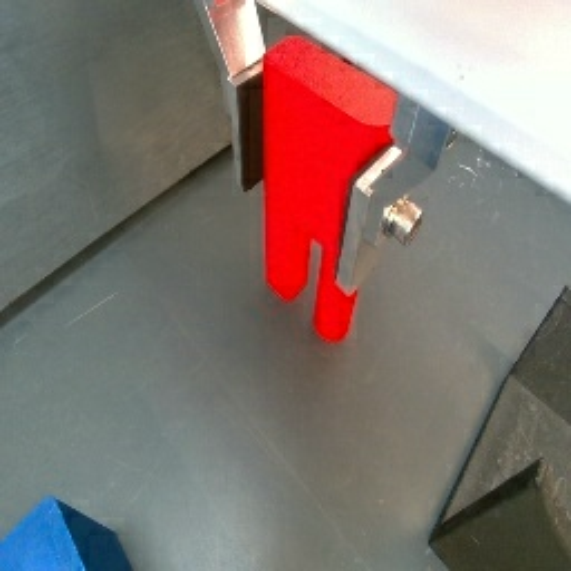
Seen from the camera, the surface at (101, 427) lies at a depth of 6.6 inches.
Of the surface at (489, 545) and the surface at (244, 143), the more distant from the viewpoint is the surface at (244, 143).
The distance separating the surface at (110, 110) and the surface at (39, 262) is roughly 3.1 inches.
